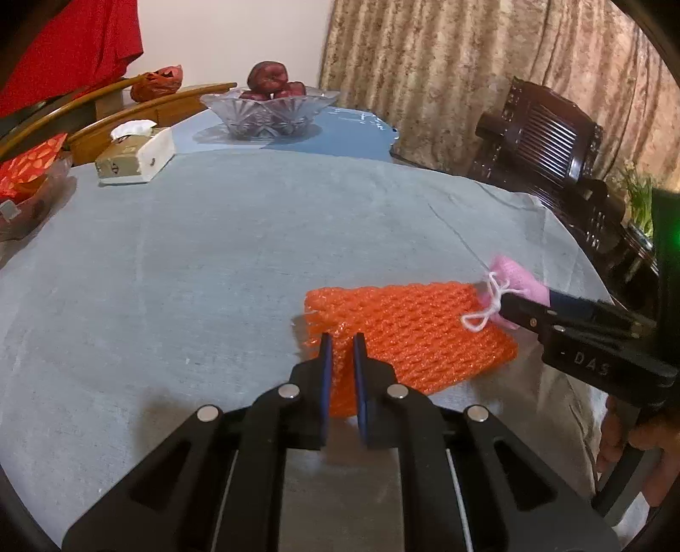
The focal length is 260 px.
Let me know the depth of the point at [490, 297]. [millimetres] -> 151
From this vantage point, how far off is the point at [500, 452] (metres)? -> 0.050
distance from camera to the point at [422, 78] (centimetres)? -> 149.1
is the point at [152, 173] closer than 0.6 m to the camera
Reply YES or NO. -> YES
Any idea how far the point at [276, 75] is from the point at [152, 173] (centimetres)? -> 27.2
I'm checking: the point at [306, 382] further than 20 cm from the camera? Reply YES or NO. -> NO
